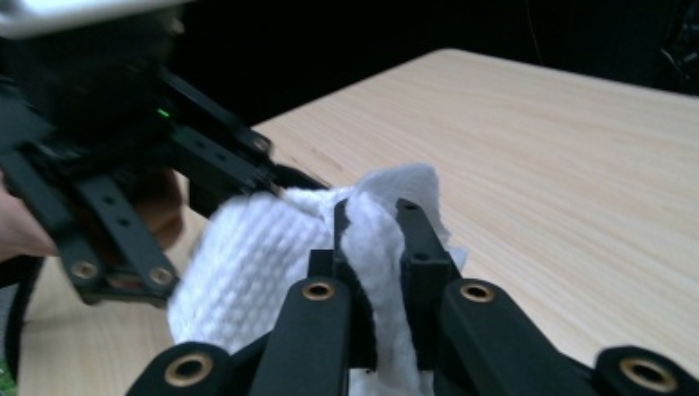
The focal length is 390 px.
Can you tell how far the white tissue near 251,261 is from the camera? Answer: Around 9.2 cm.
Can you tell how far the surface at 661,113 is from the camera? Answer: Around 37.9 cm.
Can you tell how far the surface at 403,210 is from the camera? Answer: Around 9.5 cm.
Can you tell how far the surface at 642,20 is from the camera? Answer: Around 130.0 cm.
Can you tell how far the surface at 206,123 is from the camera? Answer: Around 17.0 cm.
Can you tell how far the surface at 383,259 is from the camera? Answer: Around 8.0 cm.
